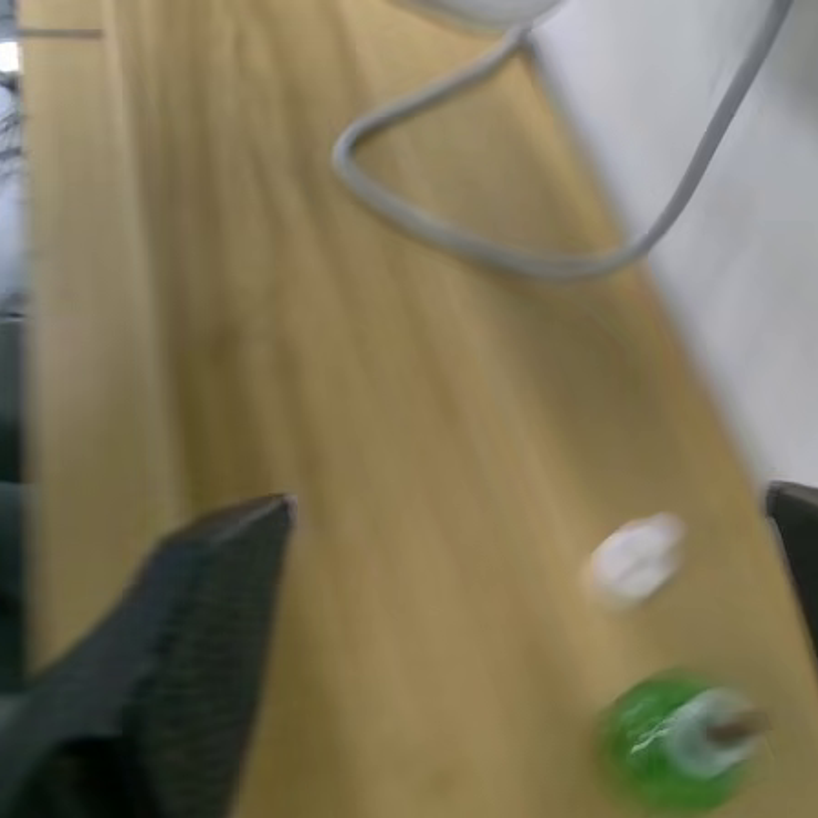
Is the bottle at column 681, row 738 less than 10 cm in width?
Yes
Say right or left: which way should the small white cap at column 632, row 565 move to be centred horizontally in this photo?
left
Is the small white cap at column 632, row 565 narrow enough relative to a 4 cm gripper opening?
Yes
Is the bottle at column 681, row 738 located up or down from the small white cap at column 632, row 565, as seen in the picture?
down
